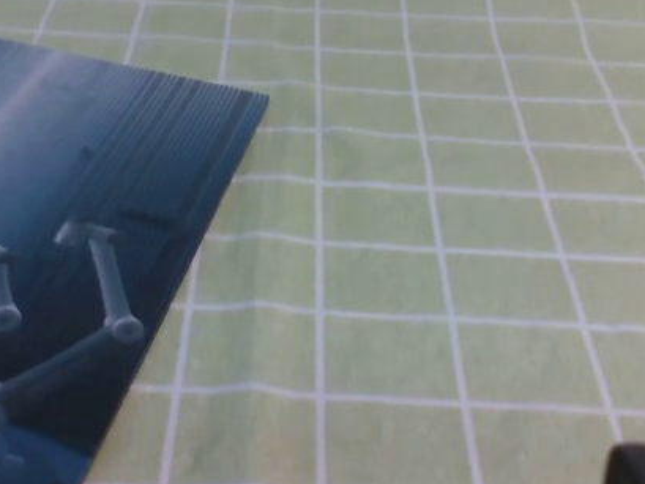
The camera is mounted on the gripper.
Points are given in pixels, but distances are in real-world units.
Distance of point (215, 199) relative to point (185, 68)?
Answer: The real-world distance between point (185, 68) and point (215, 199) is approximately 4.2 in.
Roughly how far is point (390, 185) from point (514, 16) in the actual scene?
Answer: Straight-line distance, point (390, 185) to point (514, 16): 7.3 in.
which is nearer, point (448, 309) or point (514, 16)
Answer: Depth-wise, of point (448, 309) and point (514, 16), the nearer is point (448, 309).
Where along the depth axis is point (390, 185), counting from the camera?
Answer: Point (390, 185) is at a depth of 16.1 in.
What's the distance to point (29, 420) from the camera position?
Answer: The distance between the lens and point (29, 420) is 11.5 in.
What's the distance to point (199, 399) from the camera position?
Answer: From where the picture was taken, point (199, 399) is about 12.1 in away.
I need to know which is nearer the camera, point (185, 68) or point (215, 199).
Answer: Comparing point (185, 68) and point (215, 199), the smaller distance from the camera belongs to point (215, 199).
